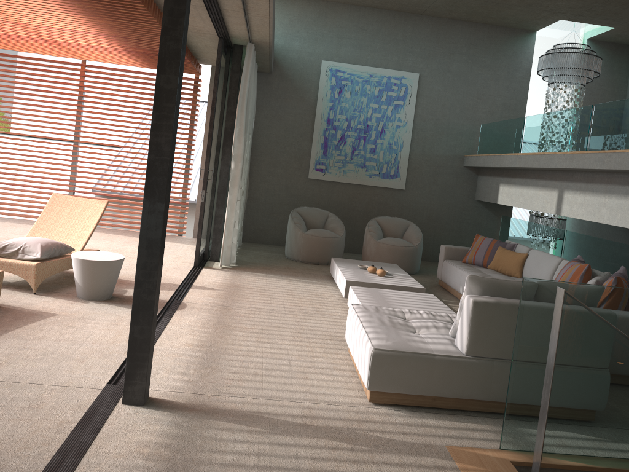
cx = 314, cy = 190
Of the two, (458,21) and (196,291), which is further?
(458,21)

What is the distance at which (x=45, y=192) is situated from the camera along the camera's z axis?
9200 mm

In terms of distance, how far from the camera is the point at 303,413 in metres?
3.20

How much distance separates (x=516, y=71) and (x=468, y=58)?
92 cm

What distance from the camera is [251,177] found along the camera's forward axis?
940cm

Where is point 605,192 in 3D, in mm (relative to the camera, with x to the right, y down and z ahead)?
(3221, 25, 5999)

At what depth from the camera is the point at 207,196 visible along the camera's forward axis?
7.28 metres

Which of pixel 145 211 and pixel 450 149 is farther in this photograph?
pixel 450 149

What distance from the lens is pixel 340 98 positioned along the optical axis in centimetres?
942

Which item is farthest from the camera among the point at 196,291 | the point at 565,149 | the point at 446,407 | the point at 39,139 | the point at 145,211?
the point at 39,139

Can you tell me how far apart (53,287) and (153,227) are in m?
2.90

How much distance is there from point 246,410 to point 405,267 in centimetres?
526

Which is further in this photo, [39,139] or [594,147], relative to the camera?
[39,139]

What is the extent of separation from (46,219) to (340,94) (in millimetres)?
5250

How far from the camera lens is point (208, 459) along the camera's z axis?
2596 mm

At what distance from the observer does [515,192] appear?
26.9 ft

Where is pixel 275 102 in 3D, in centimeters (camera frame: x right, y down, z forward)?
(-67, -152, 937)

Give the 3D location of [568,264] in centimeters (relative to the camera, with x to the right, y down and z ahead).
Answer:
(248, 72, 530)

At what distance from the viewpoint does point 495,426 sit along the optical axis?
3322 mm

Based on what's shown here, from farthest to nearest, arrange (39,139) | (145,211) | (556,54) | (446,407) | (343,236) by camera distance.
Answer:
(39,139) → (556,54) → (343,236) → (446,407) → (145,211)

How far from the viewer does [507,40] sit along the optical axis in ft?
31.6

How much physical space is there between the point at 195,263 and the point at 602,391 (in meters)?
4.97

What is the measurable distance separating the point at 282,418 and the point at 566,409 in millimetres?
1604
